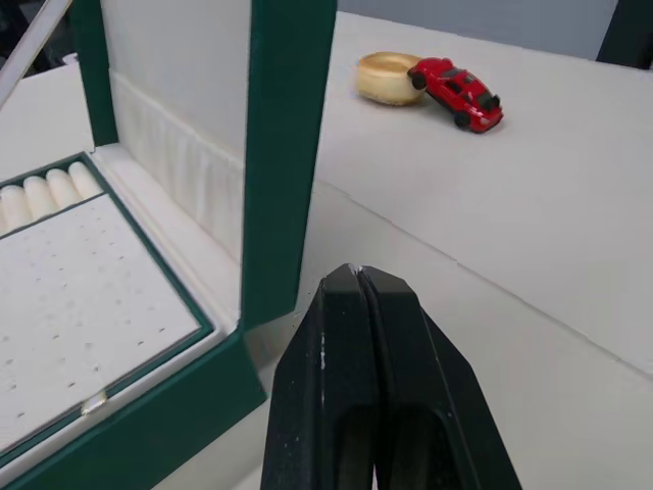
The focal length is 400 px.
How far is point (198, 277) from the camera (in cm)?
19.2
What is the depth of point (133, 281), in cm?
19.3
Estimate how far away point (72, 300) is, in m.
0.19
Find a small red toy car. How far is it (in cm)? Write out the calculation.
Location: (452, 86)
Opposite edges: (421, 60), (493, 125)
Size in pixels = √((493 - 421)² + (125 - 60)²) = 97 px
True size ≈ 9.7 cm
Distance from the camera = focal length × true size / size in pixels = 400 × 9.7 / 97 = 40.0 cm
